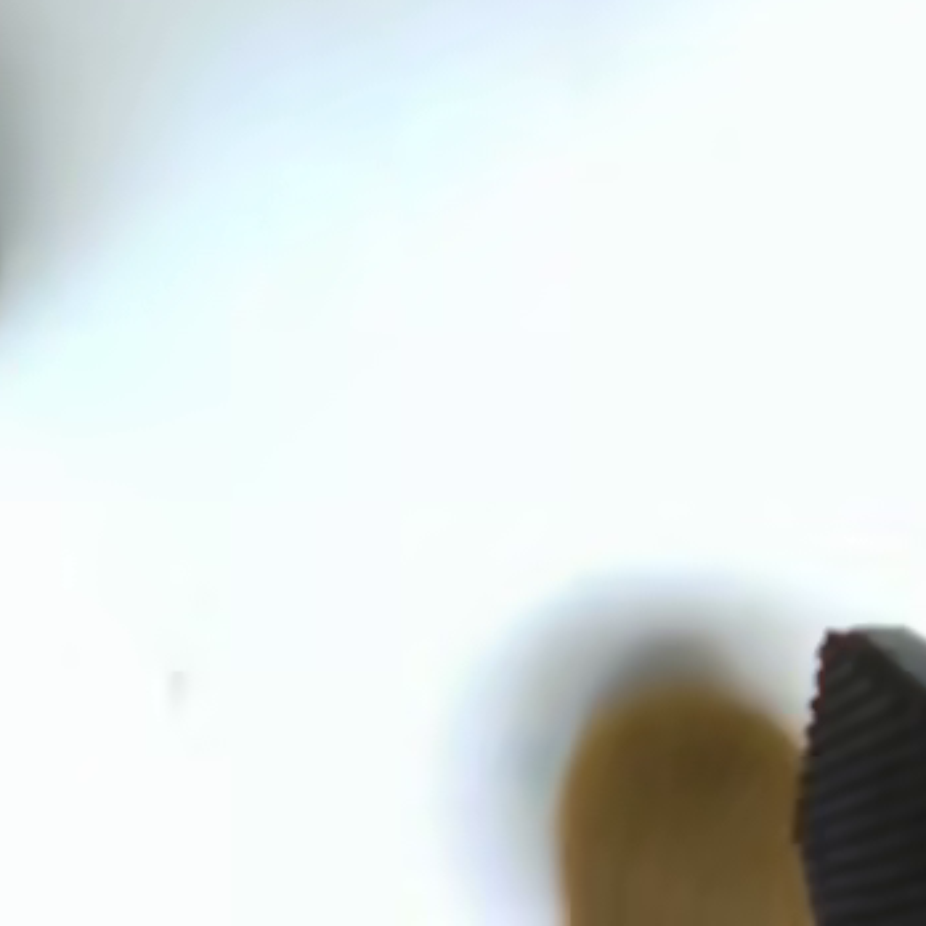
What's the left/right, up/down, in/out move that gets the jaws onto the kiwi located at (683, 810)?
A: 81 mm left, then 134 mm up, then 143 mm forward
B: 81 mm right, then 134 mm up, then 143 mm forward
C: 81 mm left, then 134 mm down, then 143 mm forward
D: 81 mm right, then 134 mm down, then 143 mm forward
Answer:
D
